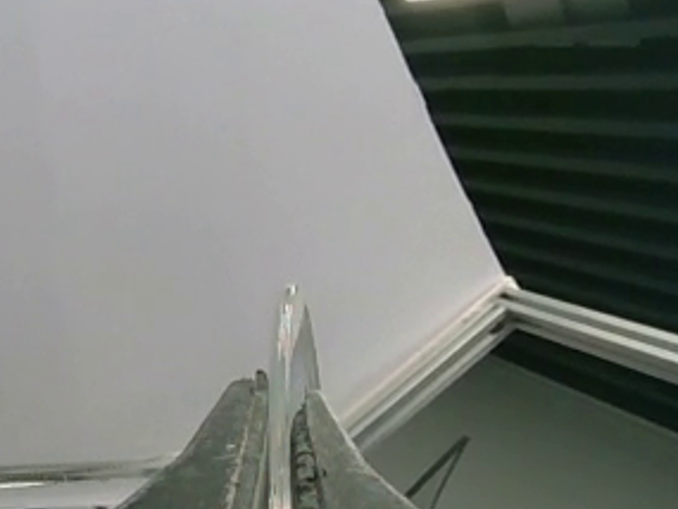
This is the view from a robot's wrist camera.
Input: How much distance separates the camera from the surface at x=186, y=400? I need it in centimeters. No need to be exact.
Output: 88 cm or so.
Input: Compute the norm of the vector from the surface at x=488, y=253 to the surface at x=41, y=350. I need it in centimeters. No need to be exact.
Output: Roughly 48 cm in a straight line.
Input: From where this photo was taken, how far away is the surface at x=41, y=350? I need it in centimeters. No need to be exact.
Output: Approximately 81 cm.
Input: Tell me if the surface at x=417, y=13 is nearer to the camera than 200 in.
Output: yes
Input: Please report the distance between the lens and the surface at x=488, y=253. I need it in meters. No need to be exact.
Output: Roughly 1.02 m from the viewpoint.
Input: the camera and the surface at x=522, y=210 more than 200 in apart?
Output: no
